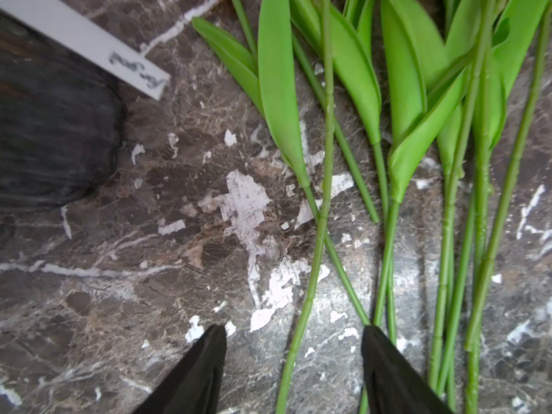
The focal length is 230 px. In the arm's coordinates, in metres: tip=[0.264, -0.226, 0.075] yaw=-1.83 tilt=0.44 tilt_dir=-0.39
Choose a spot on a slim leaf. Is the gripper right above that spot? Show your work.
Slim leaf: at (276, 76)
Spot straight below the gripper: (287, 280)
Error right in the picture ~ -0.006 m
Error up in the picture ~ 0.116 m
Picture right, in the arm's axes = (cos(yaw), sin(yaw)) = (cos(-1.83), sin(-1.83)) = (-0.256, -0.967)
Picture up, in the arm's axes = (-sin(yaw), cos(yaw)) = (0.967, -0.256)
Move = error right * picture right + error up * picture up = -0.006 * (-0.256, -0.967) + 0.116 * (0.967, -0.256) = (0.114, -0.024) m
New position = tip + move = (0.264, -0.226) + (0.114, -0.024) = (0.378, -0.250) m
Distance to move = sqrt(0.114**2 + (-0.024)**2) = 0.116 m
Lined up (within 0.02 m)? 0.116 >= 0.02, so no
